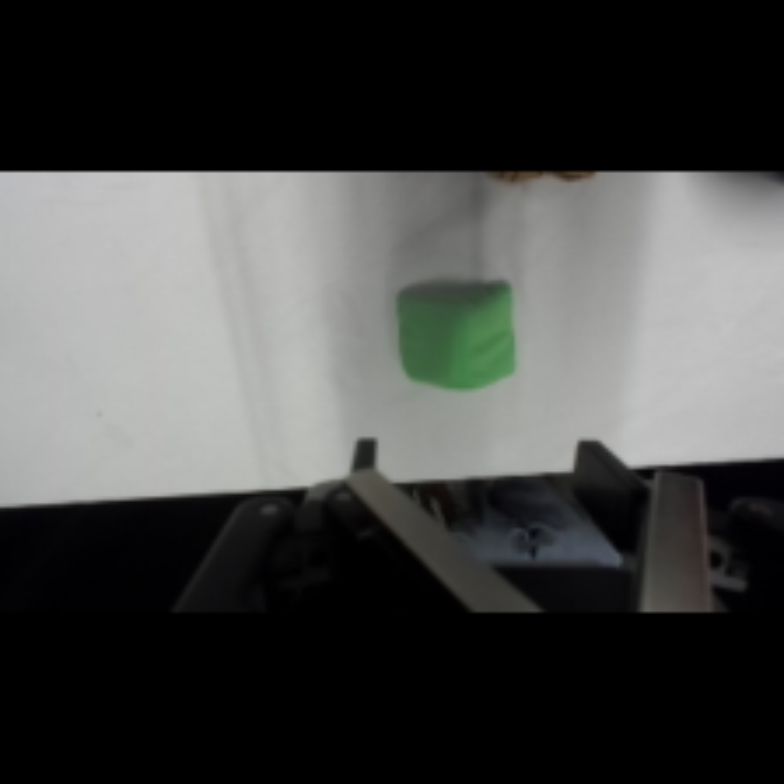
1. How much is the width of the green triangle at (456, 334), in centimeters? Number only.
10.0
2. From this vantage point, how far off is the green triangle at (456, 334), in centimeters? Number only.
33.8
